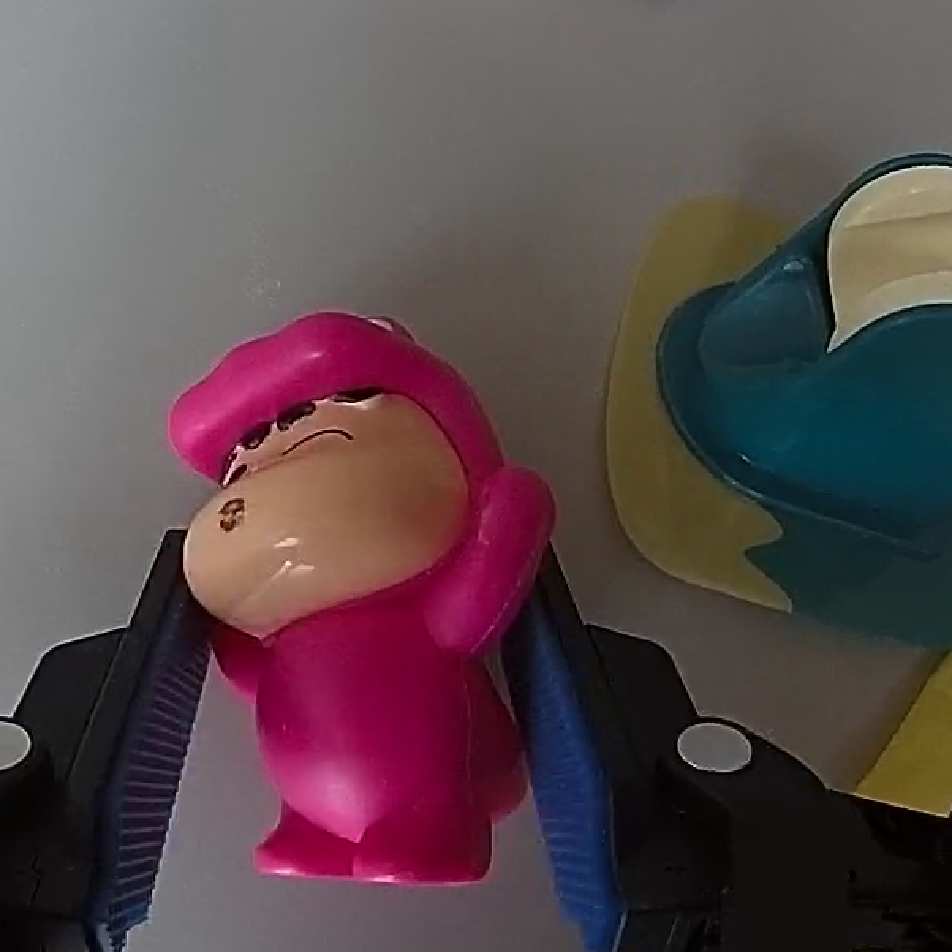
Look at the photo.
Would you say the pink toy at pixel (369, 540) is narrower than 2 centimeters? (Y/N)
N
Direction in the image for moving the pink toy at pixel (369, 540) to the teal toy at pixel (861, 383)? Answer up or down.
up
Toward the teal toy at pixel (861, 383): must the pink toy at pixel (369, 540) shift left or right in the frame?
right
